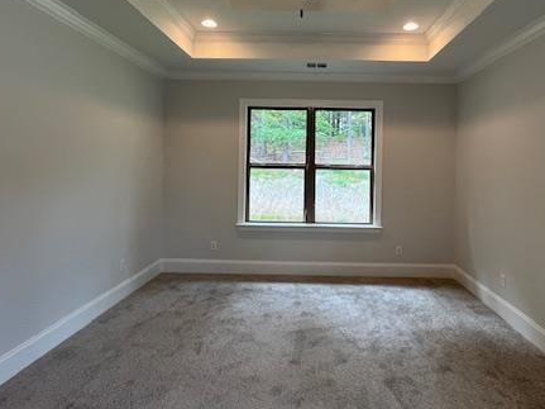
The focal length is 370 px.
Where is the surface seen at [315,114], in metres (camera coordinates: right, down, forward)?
(0.56, -1.15, 4.53)

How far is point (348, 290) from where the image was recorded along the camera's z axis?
4061mm

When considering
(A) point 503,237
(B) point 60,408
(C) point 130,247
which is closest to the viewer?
(B) point 60,408

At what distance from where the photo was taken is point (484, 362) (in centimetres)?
256

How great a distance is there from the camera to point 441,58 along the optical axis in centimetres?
350

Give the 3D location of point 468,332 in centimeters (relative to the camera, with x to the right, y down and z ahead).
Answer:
(163, 104, 301)

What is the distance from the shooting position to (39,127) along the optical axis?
2.72 metres

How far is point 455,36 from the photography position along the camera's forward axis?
9.45 feet

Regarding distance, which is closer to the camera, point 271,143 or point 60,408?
point 60,408

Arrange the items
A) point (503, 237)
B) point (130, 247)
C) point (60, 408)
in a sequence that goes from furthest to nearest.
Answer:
point (130, 247)
point (503, 237)
point (60, 408)

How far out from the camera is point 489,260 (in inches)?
137

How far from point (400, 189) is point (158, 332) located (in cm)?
300

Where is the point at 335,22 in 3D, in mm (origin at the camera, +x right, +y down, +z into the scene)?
(600, -1721, 3270)

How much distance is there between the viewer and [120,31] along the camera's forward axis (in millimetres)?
3167

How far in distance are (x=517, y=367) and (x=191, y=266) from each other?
11.6 ft

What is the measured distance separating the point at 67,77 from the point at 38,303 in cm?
165

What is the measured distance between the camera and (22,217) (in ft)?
8.71

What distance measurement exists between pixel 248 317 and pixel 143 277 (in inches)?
60.3

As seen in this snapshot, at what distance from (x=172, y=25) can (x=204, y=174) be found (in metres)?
1.83

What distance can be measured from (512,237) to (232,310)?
2597 millimetres

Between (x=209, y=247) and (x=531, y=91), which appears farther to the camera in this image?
(x=209, y=247)

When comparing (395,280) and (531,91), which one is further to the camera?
(395,280)

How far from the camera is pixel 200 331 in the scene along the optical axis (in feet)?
10.5
